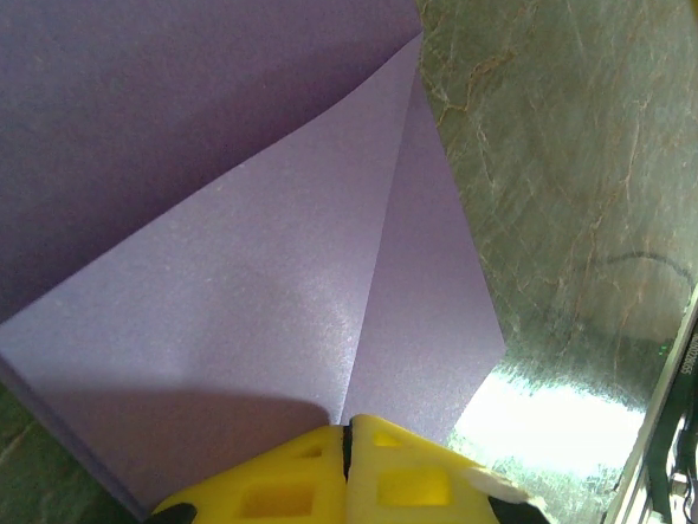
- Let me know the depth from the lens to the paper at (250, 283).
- The depth is 7.5 centimetres.
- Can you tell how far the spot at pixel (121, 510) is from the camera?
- Roughly 6.6 centimetres.
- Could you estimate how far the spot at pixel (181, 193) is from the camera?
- About 6.8 centimetres from the camera.
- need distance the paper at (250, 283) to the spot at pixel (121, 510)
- roughly 3.8 centimetres
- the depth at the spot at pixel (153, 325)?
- 6.4 centimetres from the camera.
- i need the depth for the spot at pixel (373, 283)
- Around 9.8 centimetres.
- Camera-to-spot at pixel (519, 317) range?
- About 14.8 centimetres from the camera.
